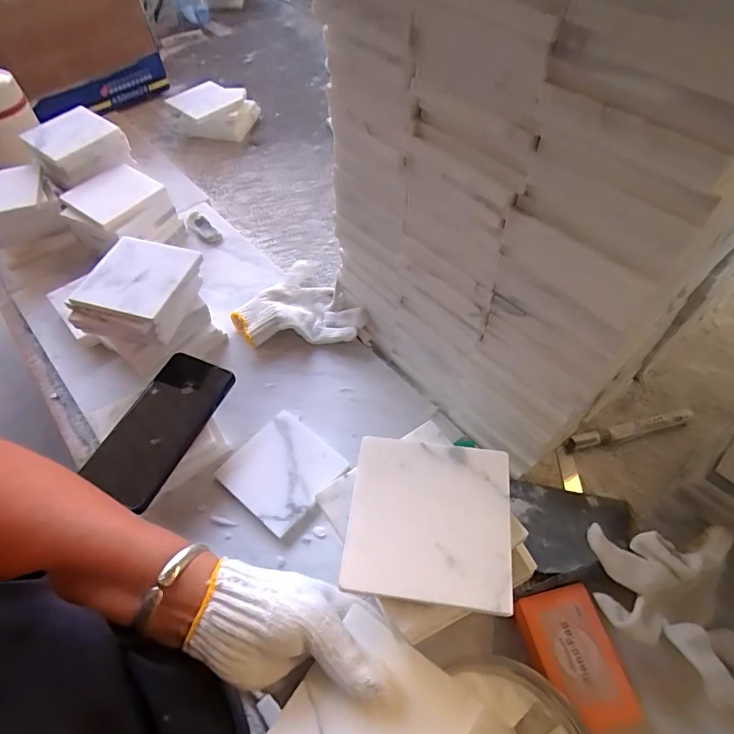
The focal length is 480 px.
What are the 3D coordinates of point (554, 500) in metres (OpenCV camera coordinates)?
(0.189, 0.135, 0.488)

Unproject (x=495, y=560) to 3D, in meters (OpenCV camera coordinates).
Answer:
(0.077, 0.116, 0.290)

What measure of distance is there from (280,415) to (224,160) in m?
0.547

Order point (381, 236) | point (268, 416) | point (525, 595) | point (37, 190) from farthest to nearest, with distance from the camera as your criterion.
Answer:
point (37, 190) → point (268, 416) → point (381, 236) → point (525, 595)

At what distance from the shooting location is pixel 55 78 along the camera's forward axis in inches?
33.62

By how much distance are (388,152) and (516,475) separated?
33.0cm

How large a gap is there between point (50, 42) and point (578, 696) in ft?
3.755

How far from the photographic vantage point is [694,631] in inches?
14.87

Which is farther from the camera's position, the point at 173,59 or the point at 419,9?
the point at 173,59

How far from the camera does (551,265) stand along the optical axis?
1.106ft

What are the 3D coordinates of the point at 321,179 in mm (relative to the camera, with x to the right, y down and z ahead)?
(-78, -318, 823)

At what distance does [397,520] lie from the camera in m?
0.309

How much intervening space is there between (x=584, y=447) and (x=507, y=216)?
1.002 feet

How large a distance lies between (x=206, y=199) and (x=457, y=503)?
686 millimetres

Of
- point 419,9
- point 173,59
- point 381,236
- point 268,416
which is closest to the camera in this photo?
point 419,9

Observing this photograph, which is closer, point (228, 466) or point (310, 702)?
point (310, 702)

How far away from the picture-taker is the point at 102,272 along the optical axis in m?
0.516

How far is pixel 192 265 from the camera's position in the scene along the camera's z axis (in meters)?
0.527

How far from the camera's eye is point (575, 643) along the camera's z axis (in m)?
0.384

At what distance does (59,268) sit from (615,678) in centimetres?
82.5

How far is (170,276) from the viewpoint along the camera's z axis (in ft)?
1.675

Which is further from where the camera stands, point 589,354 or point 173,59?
point 173,59

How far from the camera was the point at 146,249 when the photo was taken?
0.542 metres
